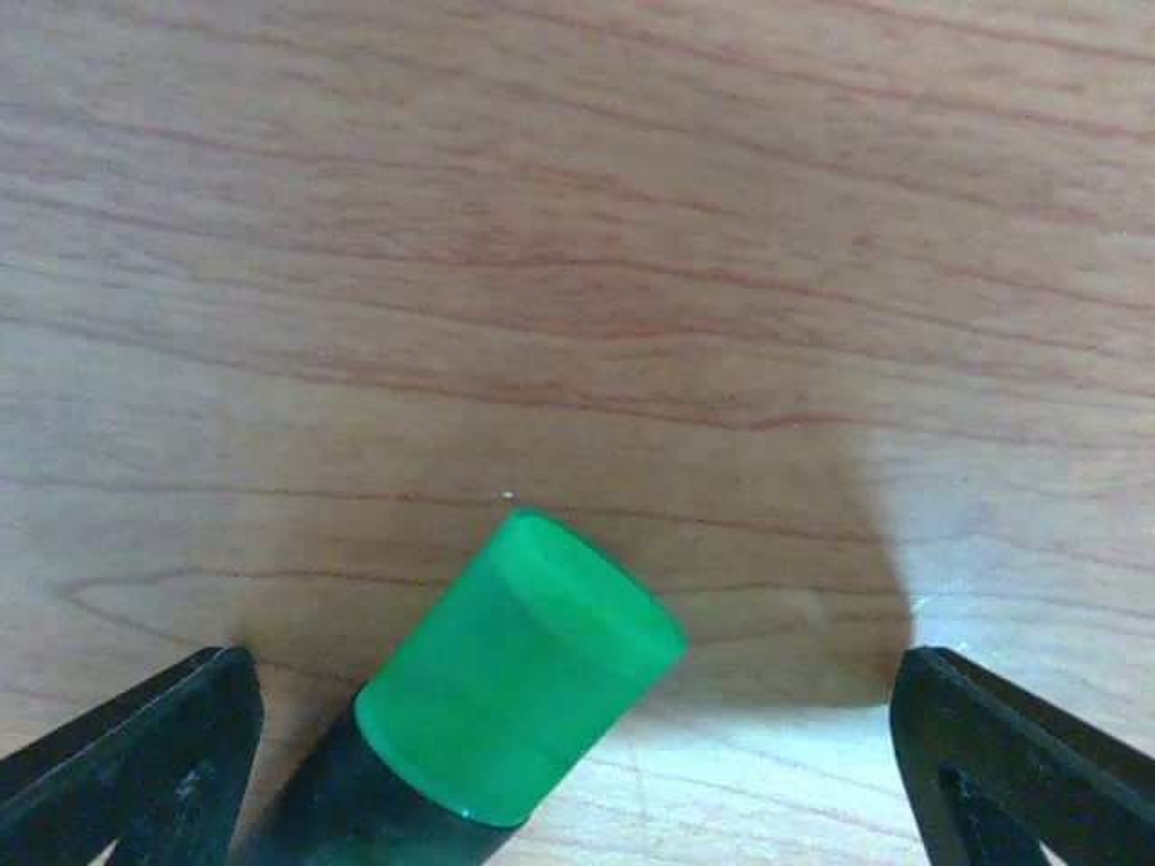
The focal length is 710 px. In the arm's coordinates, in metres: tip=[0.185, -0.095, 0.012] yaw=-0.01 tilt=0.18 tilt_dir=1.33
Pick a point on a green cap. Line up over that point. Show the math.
Green cap: at (544, 641)
Going straight down, the gripper lands at: (575, 691)
Offset right in the image ~ -0.004 m
Offset up in the image ~ 0.016 m
Image right, in the arm's axes = (cos(yaw), sin(yaw)) = (cos(-0.01), sin(-0.01)) = (1.000, -0.010)
Image up, in the arm's axes = (-sin(yaw), cos(yaw)) = (0.010, 1.000)
Move = offset right * image right + offset up * image up = -0.004 * (1.000, -0.010) + 0.016 * (0.010, 1.000) = (-0.004, 0.016) m
New position = tip + move = (0.185, -0.095) + (-0.004, 0.016) = (0.181, -0.079) m
Distance to move = sqrt((-0.004)**2 + 0.016**2) = 0.016 m
Lined up to begin with (within 0.02 m)? 0.016 < 0.02, so yes
